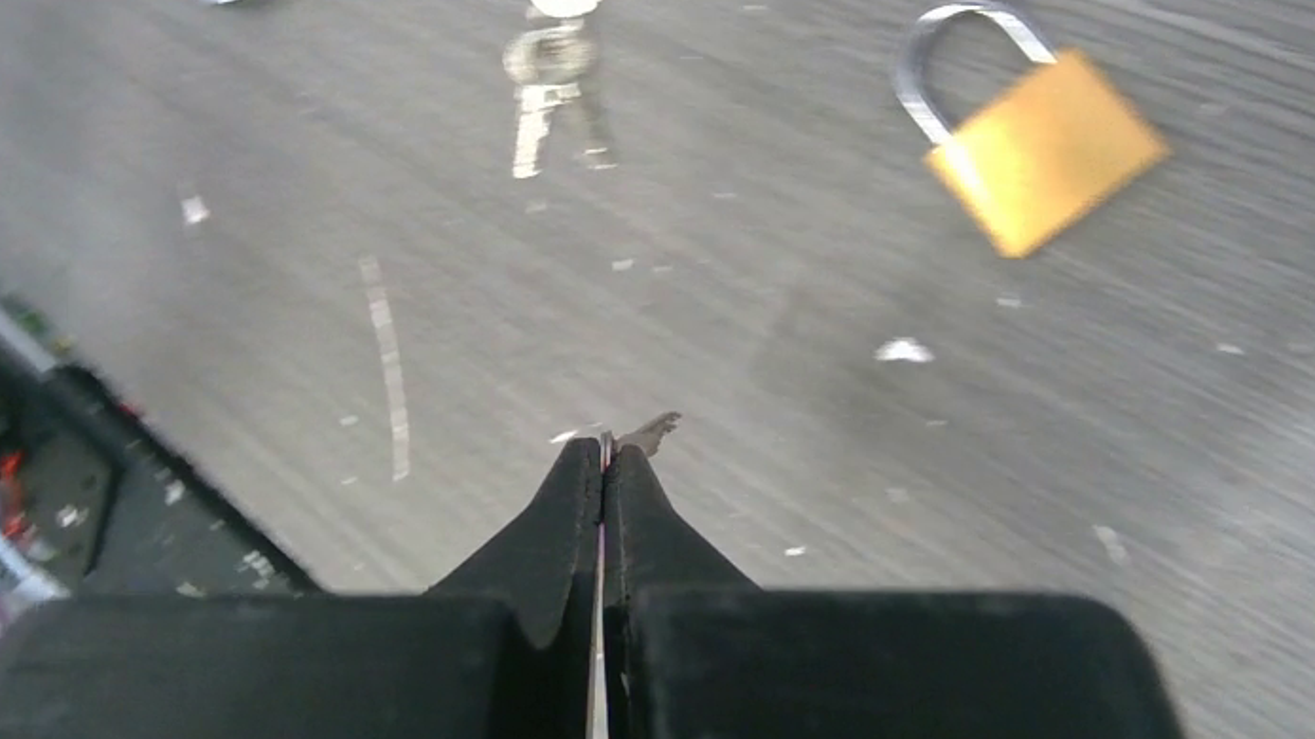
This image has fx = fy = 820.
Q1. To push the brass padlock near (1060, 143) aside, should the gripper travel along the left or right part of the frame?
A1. right

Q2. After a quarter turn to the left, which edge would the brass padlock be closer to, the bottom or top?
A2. top

